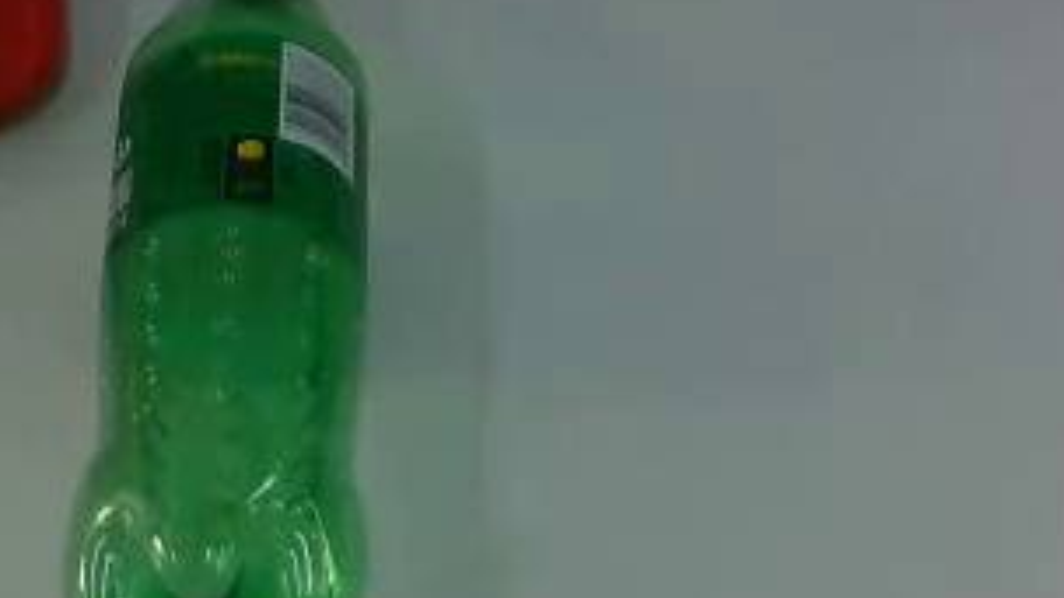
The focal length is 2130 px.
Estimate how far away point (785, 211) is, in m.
0.550
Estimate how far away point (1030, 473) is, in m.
0.495
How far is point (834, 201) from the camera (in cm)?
55.2
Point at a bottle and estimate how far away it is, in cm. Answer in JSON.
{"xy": [218, 515], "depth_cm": 42.6}
